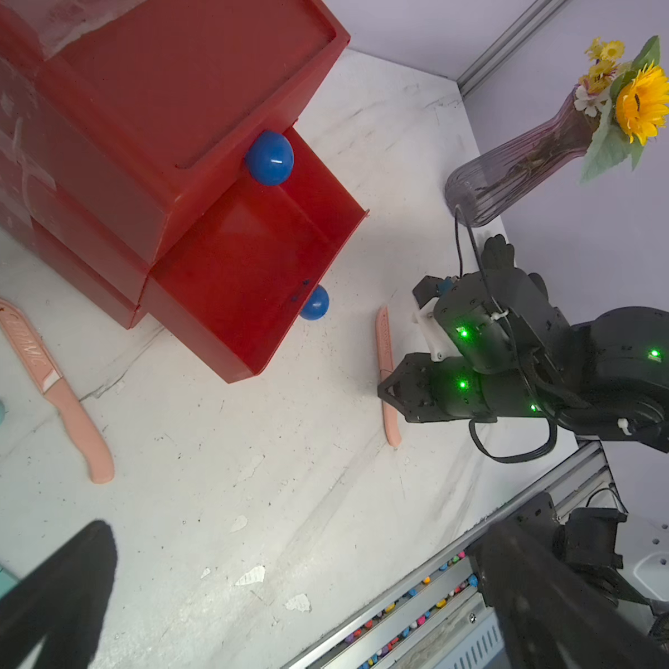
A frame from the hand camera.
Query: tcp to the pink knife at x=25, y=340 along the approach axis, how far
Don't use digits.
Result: Twenty-one centimetres.
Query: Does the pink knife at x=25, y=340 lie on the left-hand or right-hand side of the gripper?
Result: Left.
